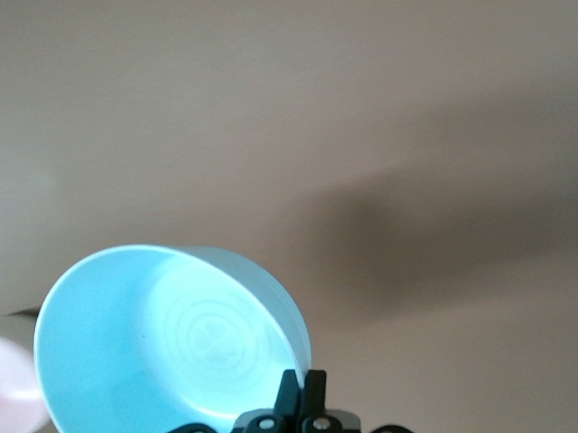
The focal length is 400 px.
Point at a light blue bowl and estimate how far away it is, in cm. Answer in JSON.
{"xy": [159, 339], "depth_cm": 20.0}
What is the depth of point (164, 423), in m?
0.193
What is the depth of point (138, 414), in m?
0.187
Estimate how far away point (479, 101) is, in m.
0.280
